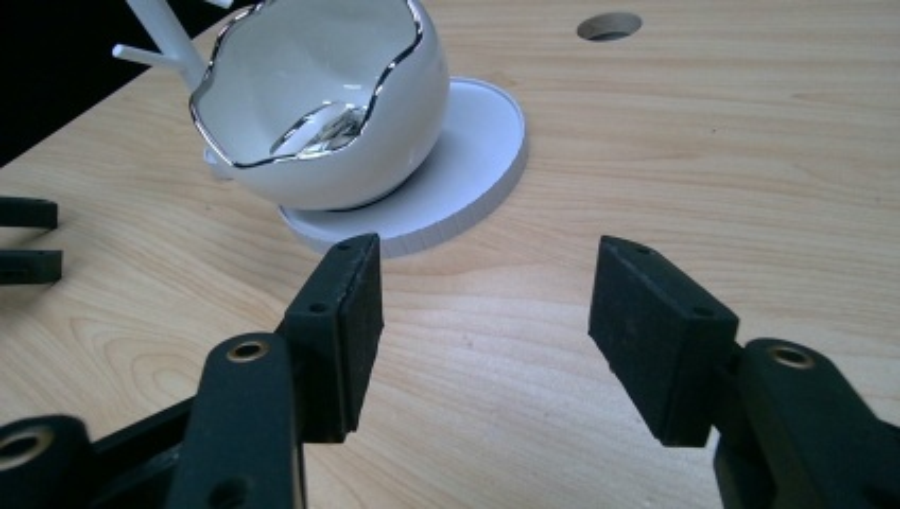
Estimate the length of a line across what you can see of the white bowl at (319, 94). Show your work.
Physical size ≈ 13.4 cm
Edge pixels: (189, 104), (444, 104)
Size in the image = 444 − 189 = 255 px
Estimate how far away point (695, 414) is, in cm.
7.6
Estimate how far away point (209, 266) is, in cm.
29.0
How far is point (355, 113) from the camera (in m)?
0.29
